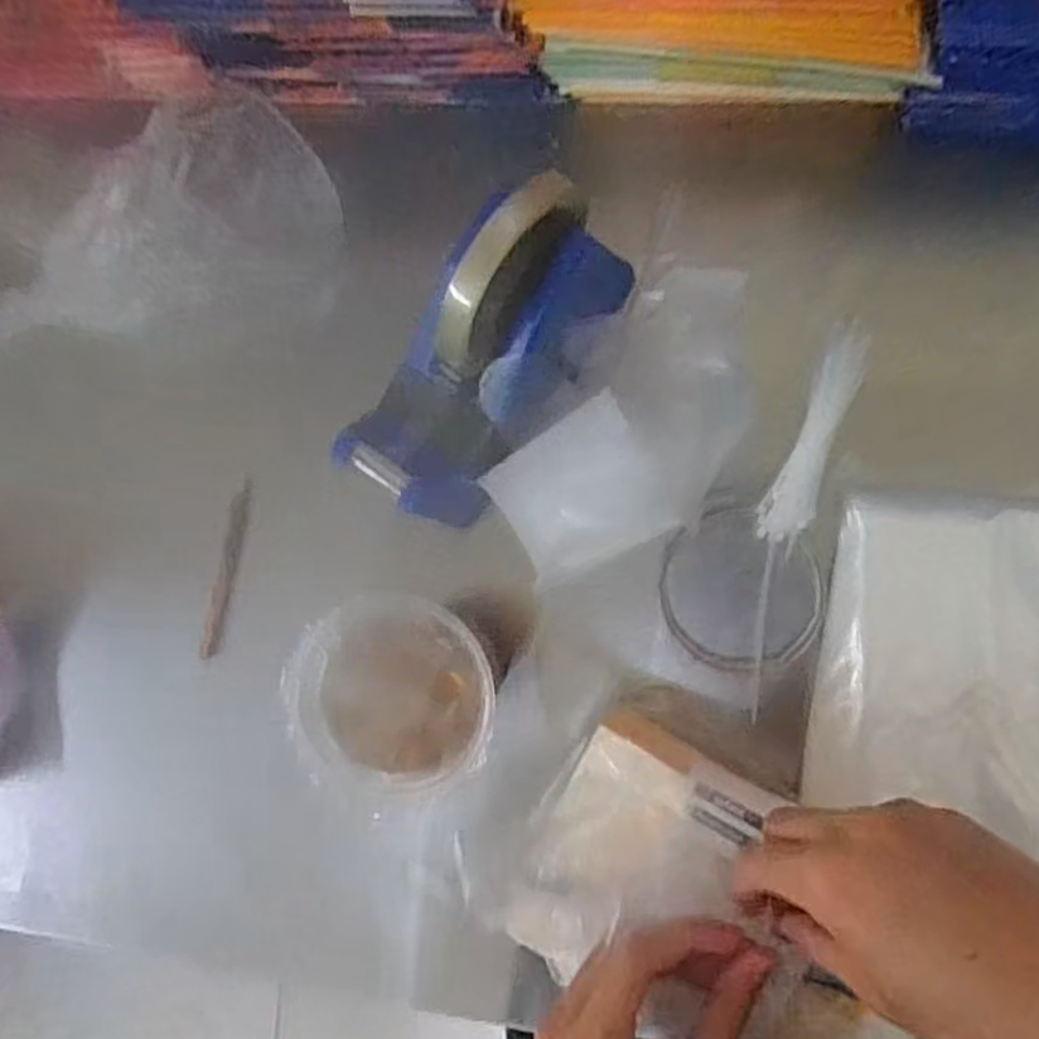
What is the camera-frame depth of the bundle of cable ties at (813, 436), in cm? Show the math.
Opposite edges: (864, 328), (773, 542)
Physical size across the view ≈ 11.1 cm
Size in pixels = √((864 − 773)² + (542 − 328)²) = 233 px
Focal length ≈ 870 px
Distance = focal length × physical size ÷ size in pixels = 870 × 11.1 ÷ 233 = 41.4 cm
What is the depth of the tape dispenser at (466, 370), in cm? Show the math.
Opposite edges: (584, 202), (396, 503)
Physical size across the view ≈ 16.4 cm
Size in pixels = √((584 − 396)² + (503 − 202)²) = 355 px
Distance = focal length × physical size ÷ size in pixels = 870 × 16.4 ÷ 355 = 40.2 cm
